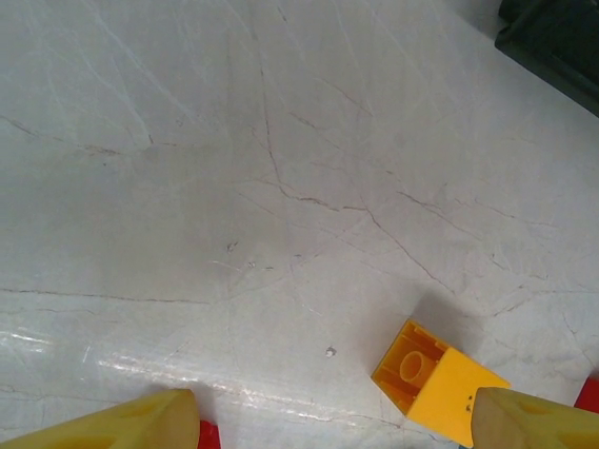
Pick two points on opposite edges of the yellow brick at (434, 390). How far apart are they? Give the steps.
True span ≈ 3.1 cm
Edge pixels: (415, 421), (459, 352)
Span in the image = √((459 − 415)² + (421 − 352)²) = 82 px
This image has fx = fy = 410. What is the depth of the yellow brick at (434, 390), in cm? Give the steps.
Depth = focal length × true span / span in the image = 410 × 3.1 / 82 = 15.5 cm
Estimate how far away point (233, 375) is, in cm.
16.1
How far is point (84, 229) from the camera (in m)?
0.13
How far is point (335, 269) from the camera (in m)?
0.17
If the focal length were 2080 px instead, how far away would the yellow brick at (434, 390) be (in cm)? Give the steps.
Depth = focal length × true span / span in the image = 2080 × 3.1 / 82 = 78.6 cm
